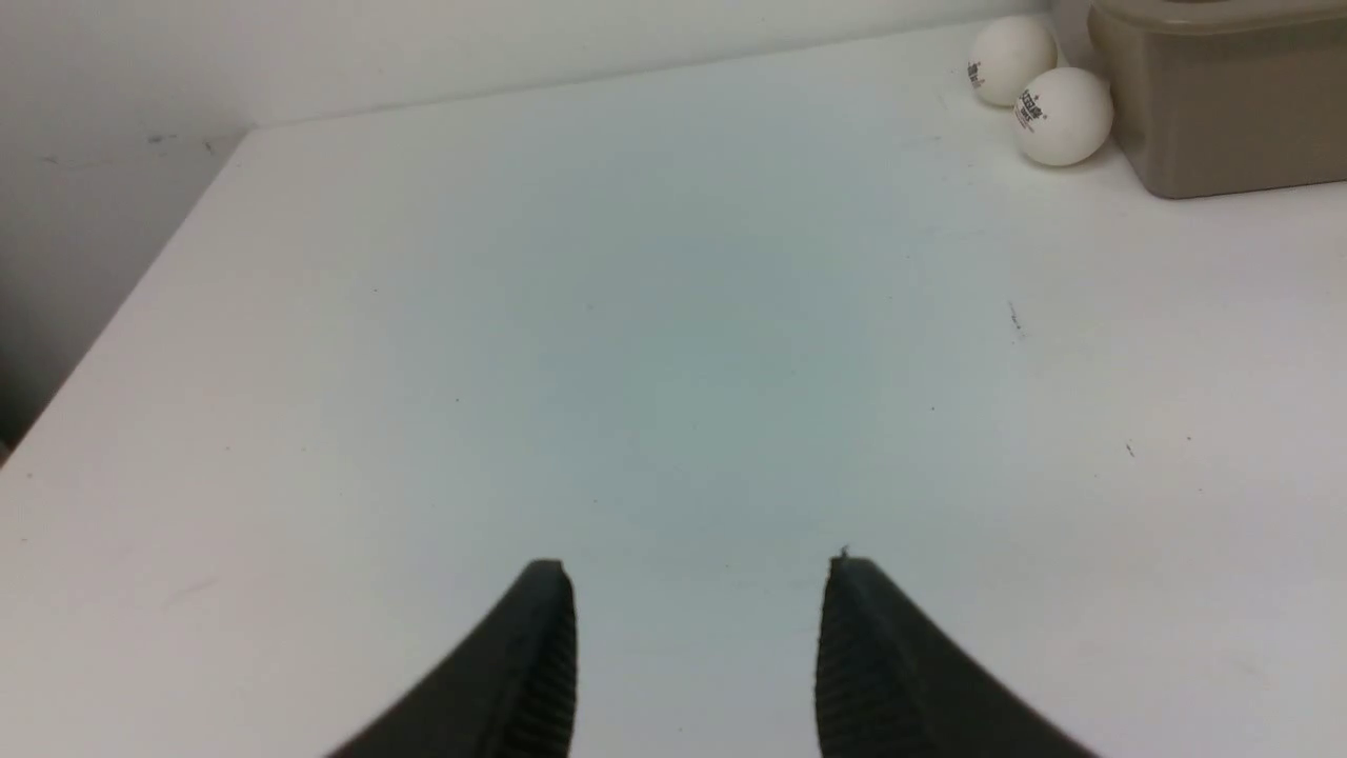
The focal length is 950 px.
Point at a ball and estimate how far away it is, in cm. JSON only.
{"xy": [1064, 103], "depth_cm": 39.8}
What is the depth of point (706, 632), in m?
0.267
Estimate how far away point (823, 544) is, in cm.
28.6
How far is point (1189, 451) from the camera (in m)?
0.294
